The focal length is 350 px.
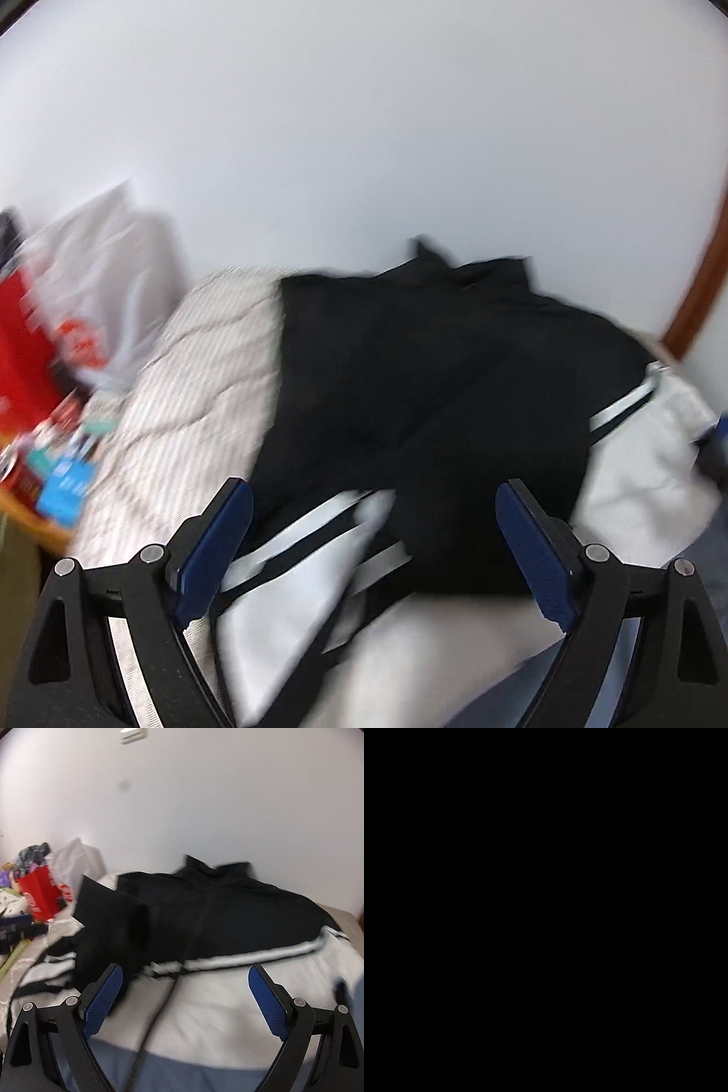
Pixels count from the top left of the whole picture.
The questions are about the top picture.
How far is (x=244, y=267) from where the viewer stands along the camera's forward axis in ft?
1.58

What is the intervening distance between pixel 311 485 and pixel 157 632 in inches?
6.99

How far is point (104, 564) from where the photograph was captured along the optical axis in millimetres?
159

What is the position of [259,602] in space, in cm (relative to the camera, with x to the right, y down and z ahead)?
(-6.0, 13.1, 15.1)

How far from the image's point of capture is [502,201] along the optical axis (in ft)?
1.40

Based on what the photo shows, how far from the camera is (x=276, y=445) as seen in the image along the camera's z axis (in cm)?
22.6

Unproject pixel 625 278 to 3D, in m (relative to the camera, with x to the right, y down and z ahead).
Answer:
(0.487, -0.169, 0.494)

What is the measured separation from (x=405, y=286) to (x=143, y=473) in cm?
37.2

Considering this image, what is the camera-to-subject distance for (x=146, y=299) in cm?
42.8

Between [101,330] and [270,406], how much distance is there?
316mm

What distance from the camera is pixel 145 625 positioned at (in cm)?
4.1

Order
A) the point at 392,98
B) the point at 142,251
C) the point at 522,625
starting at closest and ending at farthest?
the point at 522,625
the point at 392,98
the point at 142,251

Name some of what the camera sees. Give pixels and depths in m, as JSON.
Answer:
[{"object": "large jacket", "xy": [408, 382], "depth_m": 0.326}, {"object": "striped sleeve", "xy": [296, 560], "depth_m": 0.180}, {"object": "white plastic bag", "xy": [105, 269], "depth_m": 0.352}, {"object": "striped bed cover", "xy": [201, 364], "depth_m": 0.322}]

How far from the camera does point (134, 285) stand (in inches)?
15.83

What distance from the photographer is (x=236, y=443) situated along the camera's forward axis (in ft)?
0.85

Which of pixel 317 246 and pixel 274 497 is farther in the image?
pixel 317 246

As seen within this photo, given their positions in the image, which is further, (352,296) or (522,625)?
(352,296)

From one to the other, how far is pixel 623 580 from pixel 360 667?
17.0cm
